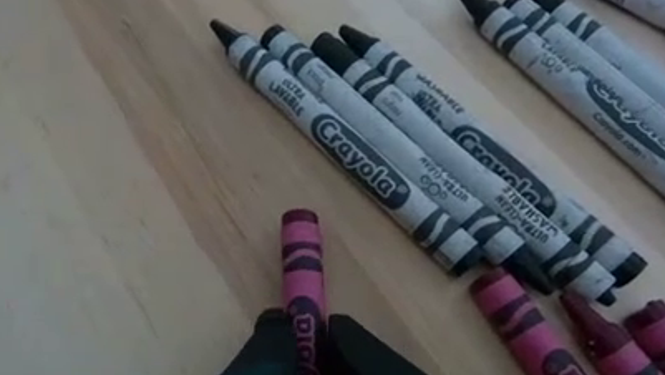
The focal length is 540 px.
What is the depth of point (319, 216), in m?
0.118
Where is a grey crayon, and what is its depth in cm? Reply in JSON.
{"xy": [579, 274], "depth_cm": 10.7}
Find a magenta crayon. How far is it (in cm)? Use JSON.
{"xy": [657, 327], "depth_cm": 10.5}
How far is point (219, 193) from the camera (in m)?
0.120
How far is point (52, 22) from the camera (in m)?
0.136
